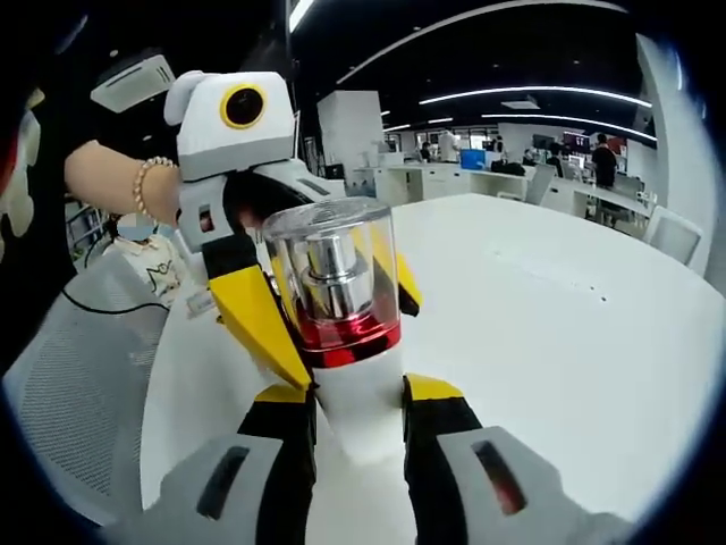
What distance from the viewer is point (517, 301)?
0.271 meters

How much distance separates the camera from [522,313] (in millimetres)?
248

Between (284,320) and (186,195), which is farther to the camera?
(186,195)

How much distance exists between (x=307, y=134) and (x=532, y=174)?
4.440m

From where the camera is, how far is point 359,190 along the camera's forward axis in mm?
4116

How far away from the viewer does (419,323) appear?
273 millimetres

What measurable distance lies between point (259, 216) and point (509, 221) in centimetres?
66.4

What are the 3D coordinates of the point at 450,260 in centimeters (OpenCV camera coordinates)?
(16.2, -2.2, 40.6)

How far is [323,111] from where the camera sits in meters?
4.289

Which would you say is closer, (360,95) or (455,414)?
(455,414)

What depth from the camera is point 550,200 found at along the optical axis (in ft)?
4.845

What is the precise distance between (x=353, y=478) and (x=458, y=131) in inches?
263.63

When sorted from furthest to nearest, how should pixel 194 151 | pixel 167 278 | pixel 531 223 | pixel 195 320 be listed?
pixel 167 278
pixel 531 223
pixel 195 320
pixel 194 151

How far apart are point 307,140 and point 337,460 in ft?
17.869

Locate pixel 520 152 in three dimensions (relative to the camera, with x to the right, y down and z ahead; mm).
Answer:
(3828, -2869, 4250)

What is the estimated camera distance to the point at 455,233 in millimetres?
532

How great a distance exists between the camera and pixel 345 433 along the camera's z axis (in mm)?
95

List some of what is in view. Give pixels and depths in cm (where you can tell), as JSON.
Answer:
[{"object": "bottle", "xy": [339, 299], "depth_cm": 7.4}, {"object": "bracelet", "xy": [140, 198]}]
